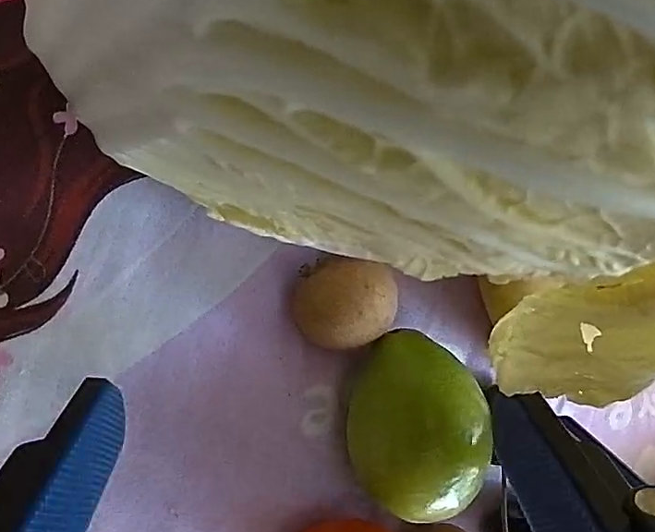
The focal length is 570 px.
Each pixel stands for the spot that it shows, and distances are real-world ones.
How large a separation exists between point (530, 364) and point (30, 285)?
11.5 cm

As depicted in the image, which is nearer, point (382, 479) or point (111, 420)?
point (111, 420)

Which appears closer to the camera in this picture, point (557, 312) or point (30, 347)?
point (557, 312)

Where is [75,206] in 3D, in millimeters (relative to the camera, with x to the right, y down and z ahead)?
(-64, -15, 133)

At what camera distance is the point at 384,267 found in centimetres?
14.4

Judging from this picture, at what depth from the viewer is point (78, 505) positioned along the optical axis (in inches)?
3.22

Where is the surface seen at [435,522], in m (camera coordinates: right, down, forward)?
(0.034, 0.080, 0.161)

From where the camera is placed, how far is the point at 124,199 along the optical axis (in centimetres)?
13.8

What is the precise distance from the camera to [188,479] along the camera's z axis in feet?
0.453

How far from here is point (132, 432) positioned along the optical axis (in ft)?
0.439

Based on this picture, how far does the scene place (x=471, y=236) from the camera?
0.057 m

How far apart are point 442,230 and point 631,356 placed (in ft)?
0.165

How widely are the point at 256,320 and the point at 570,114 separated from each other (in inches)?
4.78

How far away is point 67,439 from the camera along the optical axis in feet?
0.277

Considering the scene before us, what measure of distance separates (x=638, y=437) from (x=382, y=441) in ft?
0.447

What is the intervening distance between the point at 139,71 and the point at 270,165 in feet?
0.064

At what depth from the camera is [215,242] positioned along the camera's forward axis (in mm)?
146

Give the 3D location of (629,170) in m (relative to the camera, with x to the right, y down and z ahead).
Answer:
(0.022, -0.007, 0.037)

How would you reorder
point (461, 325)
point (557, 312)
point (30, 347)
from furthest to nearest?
1. point (461, 325)
2. point (30, 347)
3. point (557, 312)

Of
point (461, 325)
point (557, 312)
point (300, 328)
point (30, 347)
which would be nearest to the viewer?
point (557, 312)

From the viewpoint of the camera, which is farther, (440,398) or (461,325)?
(461,325)

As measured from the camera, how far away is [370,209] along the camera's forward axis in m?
0.062

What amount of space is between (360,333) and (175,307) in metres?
0.047
